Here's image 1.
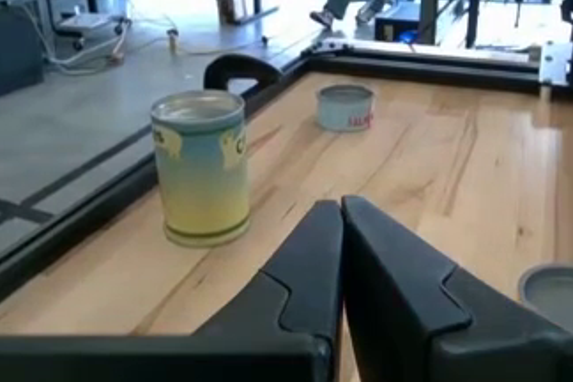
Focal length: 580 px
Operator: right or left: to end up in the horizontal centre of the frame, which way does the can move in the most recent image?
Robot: Right.
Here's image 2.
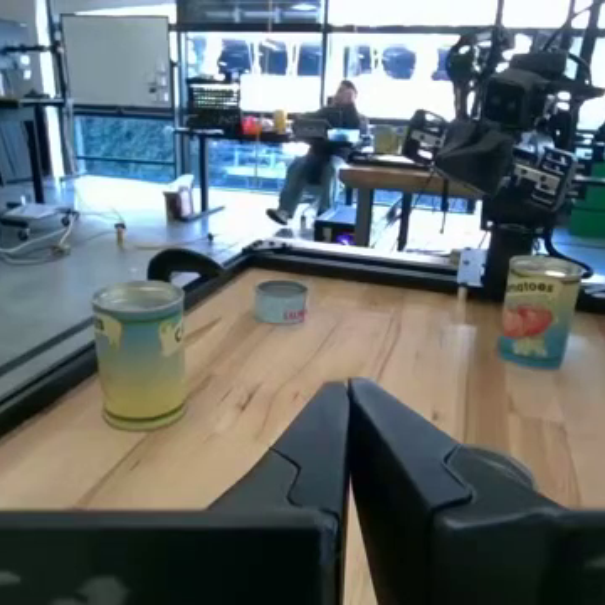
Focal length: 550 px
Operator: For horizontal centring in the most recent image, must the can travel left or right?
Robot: Right.
